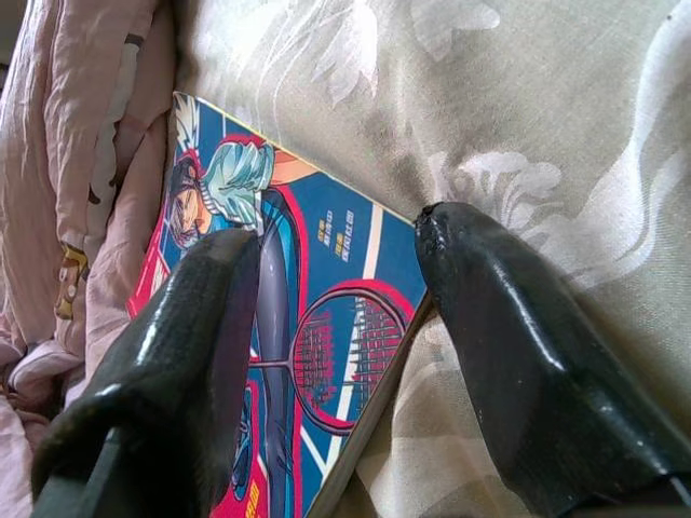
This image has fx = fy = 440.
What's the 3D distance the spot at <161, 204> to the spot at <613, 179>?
Roughly 29.6 centimeters.
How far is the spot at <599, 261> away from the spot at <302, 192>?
Around 9.3 centimeters, point to point.
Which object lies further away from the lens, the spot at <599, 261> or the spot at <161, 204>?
That would be the spot at <161, 204>.
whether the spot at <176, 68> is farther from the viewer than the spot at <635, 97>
yes
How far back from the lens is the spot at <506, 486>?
Roughly 7.8 centimeters.
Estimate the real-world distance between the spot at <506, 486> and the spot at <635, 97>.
My estimate is 7.3 centimeters.
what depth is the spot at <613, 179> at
7.7 centimeters.
